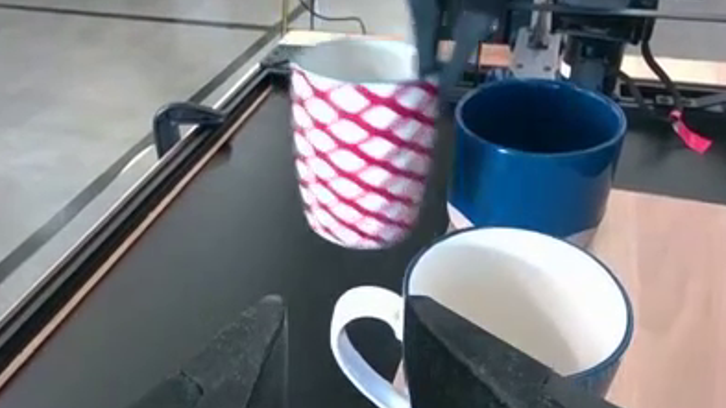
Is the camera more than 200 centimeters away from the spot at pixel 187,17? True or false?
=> true
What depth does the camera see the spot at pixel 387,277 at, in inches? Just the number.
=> 18.2
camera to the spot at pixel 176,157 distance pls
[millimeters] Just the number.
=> 588
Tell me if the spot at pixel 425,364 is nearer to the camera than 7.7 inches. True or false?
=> true
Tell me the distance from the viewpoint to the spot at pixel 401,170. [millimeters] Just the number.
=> 331
